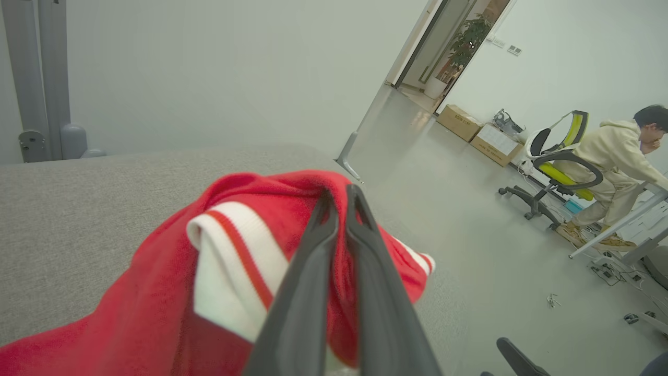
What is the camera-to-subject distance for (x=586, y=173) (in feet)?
5.464

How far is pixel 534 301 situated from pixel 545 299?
11.2 centimetres

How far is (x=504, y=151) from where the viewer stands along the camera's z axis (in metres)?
2.835

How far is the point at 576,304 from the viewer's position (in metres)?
1.268

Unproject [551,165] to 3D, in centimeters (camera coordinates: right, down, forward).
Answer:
(158.8, -11.2, 181.5)

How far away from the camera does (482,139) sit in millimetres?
2950

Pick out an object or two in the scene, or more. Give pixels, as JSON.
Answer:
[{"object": "red shirt", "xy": [156, 292]}]

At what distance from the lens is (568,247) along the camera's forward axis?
6.048 ft

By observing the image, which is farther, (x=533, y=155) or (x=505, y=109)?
(x=505, y=109)

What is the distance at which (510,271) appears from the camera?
4.177 feet

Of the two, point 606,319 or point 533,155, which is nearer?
point 606,319

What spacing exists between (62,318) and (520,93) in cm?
360.8

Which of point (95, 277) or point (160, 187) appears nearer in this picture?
point (95, 277)

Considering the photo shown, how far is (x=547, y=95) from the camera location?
2622 millimetres

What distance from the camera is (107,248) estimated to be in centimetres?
21.2

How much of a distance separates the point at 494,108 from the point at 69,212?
3570 mm

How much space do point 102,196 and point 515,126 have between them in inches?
138.21

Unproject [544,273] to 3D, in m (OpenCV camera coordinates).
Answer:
(1.182, 0.519, 1.388)
